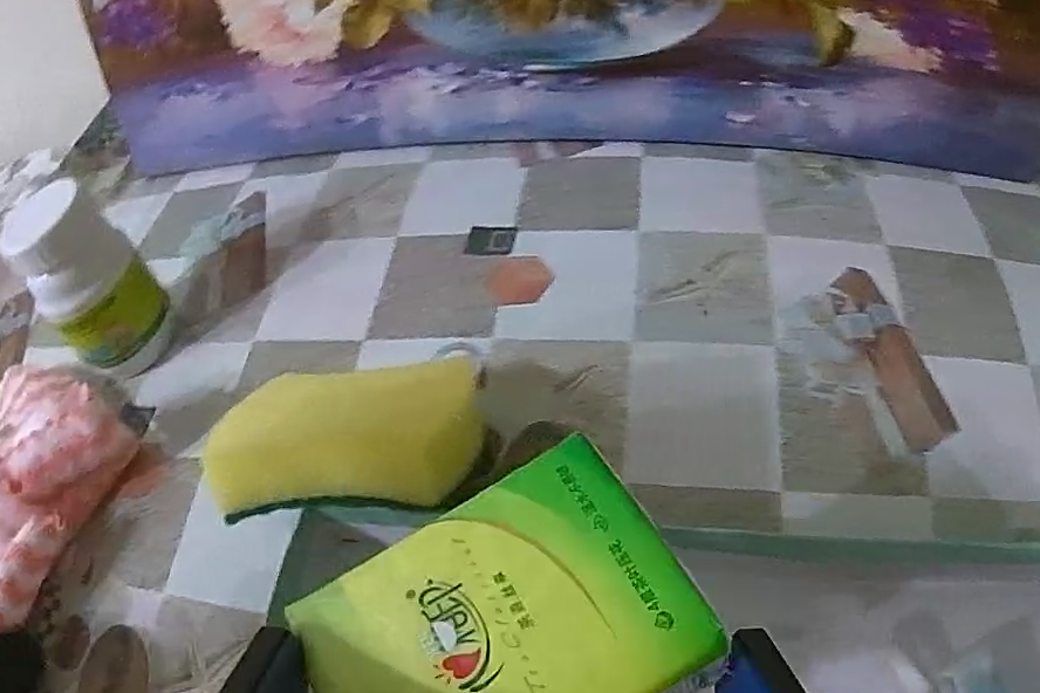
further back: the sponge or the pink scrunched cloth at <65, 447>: the pink scrunched cloth
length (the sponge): 100 millimeters
